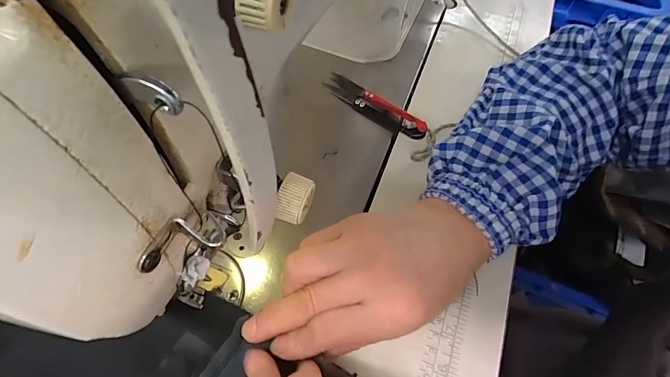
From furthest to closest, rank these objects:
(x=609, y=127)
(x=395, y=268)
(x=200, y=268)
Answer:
(x=609, y=127)
(x=395, y=268)
(x=200, y=268)

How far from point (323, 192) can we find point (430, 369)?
289 millimetres

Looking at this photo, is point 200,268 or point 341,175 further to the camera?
point 341,175

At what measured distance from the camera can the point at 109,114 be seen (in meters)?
0.08

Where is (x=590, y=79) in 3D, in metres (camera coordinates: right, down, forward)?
(0.185, -0.079, 0.280)

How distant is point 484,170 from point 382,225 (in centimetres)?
8.4

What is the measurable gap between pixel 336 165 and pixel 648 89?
0.31 meters

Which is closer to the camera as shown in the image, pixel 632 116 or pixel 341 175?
pixel 632 116

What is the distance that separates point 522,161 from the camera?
0.26 meters

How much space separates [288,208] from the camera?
153 millimetres

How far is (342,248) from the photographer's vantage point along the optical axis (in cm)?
21.9

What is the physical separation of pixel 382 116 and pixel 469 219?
13.7 cm

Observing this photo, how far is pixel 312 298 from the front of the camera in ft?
0.70

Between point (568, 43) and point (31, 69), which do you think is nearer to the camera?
point (31, 69)

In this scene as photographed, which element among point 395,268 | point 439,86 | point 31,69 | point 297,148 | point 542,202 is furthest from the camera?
point 297,148

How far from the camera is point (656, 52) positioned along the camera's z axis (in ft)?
0.89

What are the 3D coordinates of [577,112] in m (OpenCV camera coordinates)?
(0.179, -0.056, 0.285)

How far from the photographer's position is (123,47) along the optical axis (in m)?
0.08

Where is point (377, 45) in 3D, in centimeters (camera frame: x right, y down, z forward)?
(4.3, -14.7, 39.2)

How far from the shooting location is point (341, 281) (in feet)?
0.69

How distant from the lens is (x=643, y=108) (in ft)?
0.92

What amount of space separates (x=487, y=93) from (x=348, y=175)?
22.0cm

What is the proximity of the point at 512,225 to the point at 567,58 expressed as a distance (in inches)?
6.24
